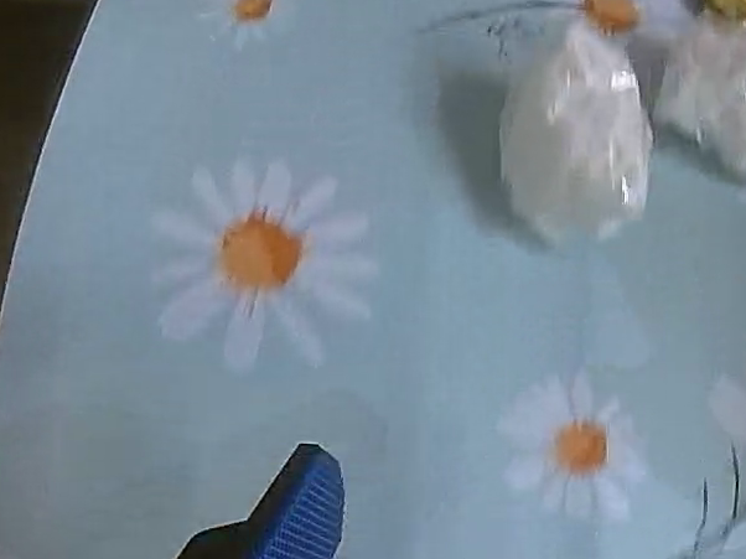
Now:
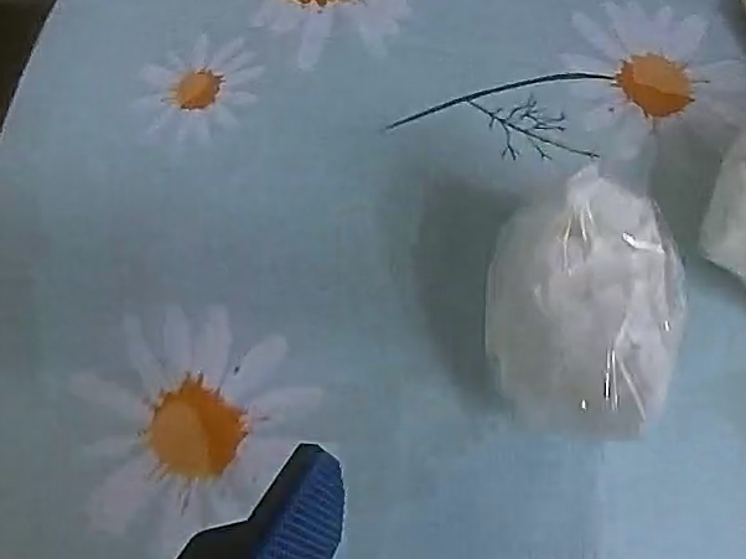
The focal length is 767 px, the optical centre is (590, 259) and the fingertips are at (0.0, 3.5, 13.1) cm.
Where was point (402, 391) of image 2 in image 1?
[434, 216]
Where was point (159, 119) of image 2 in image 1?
[220, 28]
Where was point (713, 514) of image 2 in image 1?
[687, 318]
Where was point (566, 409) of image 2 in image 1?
[570, 208]
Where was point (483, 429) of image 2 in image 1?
[498, 247]
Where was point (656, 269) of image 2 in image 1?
[633, 101]
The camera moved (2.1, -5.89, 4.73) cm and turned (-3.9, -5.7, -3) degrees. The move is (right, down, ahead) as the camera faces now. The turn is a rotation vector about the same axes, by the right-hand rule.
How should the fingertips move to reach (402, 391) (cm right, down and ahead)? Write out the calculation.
Same point in image 1: (434, 216)
Lens distortion: small
Corrected for the turn = (434, 216) rotated by (3.9, 5.7, 3) degrees = (515, 158)
Shift in y = 158 − 391 = -233 px
Pixels from centre = 158 − 259 = -101 px
Depth = (focal length × move down − pixels from centre × move ahead) / shift = (767 × (-5.89) − (-101) × 4.73) / (-233) = (-4517.63 − (-477.73)) / (-233) = -4039.9 / (-233) = 17.3 cm
Right of the camera ≈ -4.4 cm
Down from the camera ≈ 3.1 cm
From the fingertips = (right, down, depth) − fingertips = (-4.4, 3.1, 17.3) − (0.0, 3.5, 13.1) = (-4.4, -0.4, 4.2) cm
Between the fingers? no
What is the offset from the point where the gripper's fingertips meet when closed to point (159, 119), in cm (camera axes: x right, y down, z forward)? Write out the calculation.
Same point in image 1: (220, 28)
Lens distortion: significant, but it mostly cancels in the depth
Corrected for the turn = (220, 28) rotated by (3.9, 5.7, 3) degrees = (316, -36)
Shift in x = 316 − 159 = 157 px
Pixels from centre = 316 − 590 = -274 px
Depth = (focal length × move right − pixels from centre × move ahead) / shift = (767 × 2.1 − (-274) × 4.73) / 157 = (1610.7 − (-1296.02)) / 157 = 2906.72 / 157 = 18.5 cm
Right of the camera ≈ -11.9 cm
Down from the camera ≈ -3.9 cm
From the fingertips = (right, down, depth) − fingertips = (-11.9, -3.9, 18.5) − (0.0, 3.5, 13.1) = (-11.9, -7.4, 5.4) cm
Between the fingers? no
